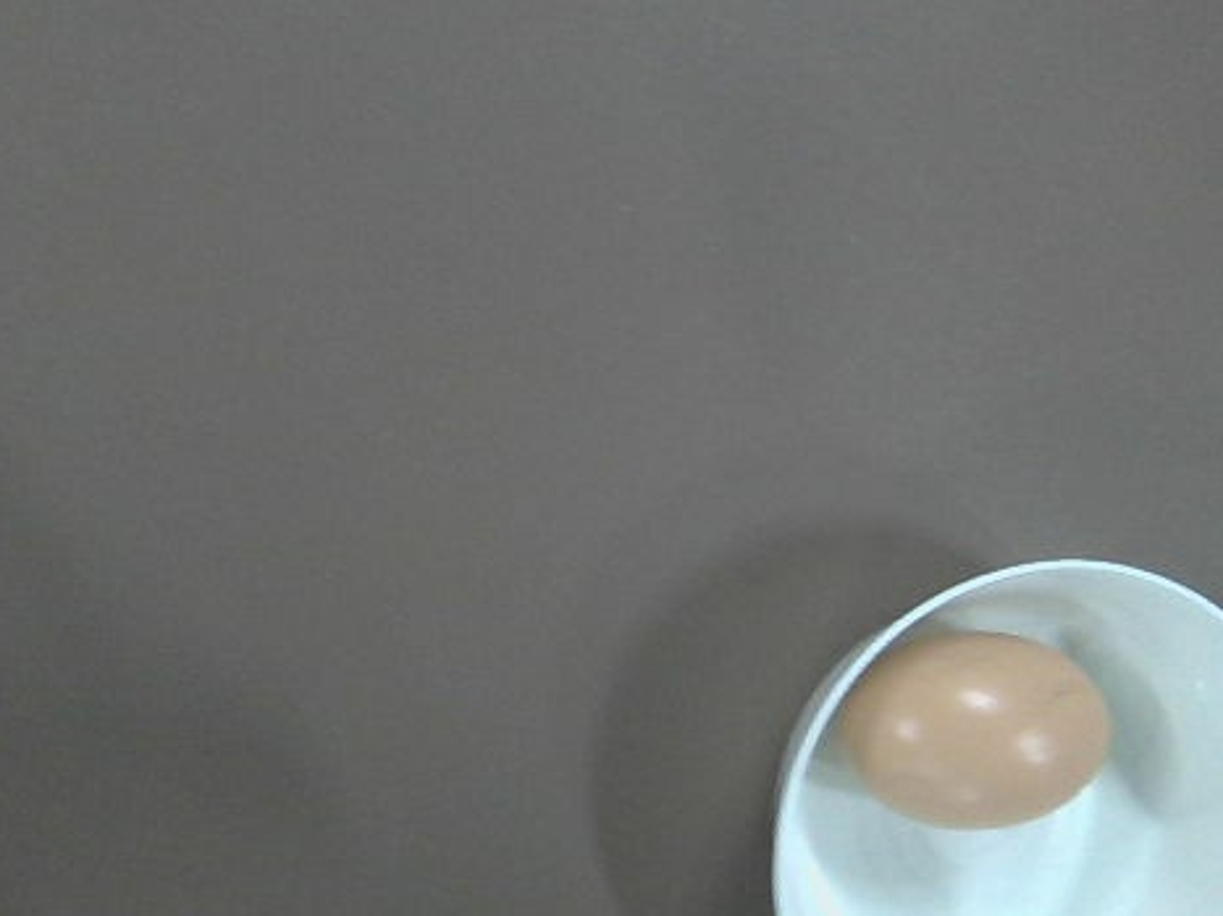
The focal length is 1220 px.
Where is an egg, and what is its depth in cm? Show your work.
Location: (964, 728)
Edge pixels: (835, 730), (1108, 730)
Size in the image = 1108 − 835 = 273 px
Real size ≈ 6.2 cm
Distance = focal length × real size ÷ size in the image = 1220 × 6.2 ÷ 273 = 27.7 cm
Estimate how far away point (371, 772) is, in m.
0.276
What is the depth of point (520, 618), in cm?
28.1
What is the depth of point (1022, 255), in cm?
30.2
